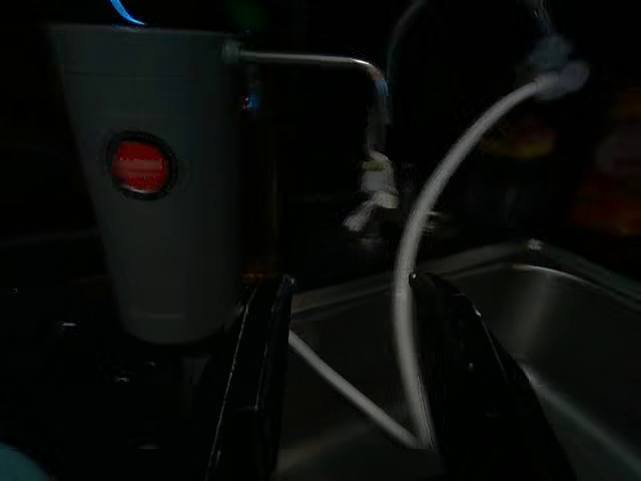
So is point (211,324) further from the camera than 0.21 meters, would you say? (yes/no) Yes
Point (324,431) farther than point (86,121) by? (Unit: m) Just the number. 0.172
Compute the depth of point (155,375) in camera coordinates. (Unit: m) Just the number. 0.340
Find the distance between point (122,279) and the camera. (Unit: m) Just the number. 0.339
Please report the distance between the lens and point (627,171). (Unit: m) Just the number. 0.550
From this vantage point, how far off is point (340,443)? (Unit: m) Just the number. 0.445
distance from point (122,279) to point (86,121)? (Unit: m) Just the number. 0.130
